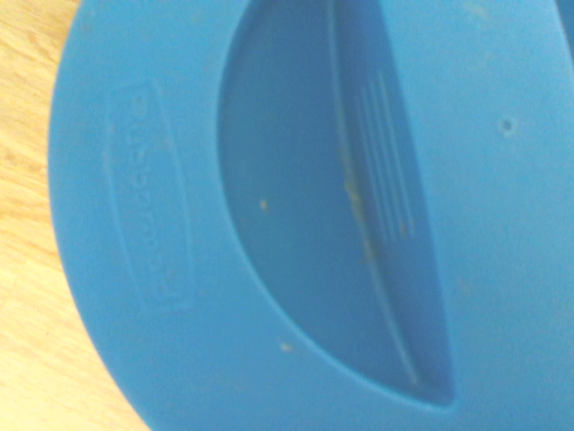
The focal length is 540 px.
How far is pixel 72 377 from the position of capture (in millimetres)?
309

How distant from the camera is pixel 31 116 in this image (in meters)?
0.31

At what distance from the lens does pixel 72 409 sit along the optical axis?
0.31m

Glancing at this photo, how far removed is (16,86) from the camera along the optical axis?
1.029 ft

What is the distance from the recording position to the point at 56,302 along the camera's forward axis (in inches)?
12.20

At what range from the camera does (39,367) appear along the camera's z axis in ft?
1.01

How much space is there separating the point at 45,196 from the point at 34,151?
26 millimetres

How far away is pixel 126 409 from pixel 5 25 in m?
0.23

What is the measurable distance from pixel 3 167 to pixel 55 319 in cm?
9.1

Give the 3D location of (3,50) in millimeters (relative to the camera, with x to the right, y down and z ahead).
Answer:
(-163, -92, 314)

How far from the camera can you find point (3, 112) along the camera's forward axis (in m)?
0.31

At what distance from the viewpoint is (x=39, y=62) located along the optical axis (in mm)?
316

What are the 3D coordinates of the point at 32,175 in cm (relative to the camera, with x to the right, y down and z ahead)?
(-14.5, -2.0, 31.2)

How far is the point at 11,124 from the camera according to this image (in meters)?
0.31

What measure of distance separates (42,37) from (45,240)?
117 millimetres

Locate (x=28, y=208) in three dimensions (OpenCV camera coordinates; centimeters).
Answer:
(-14.7, -0.1, 31.1)
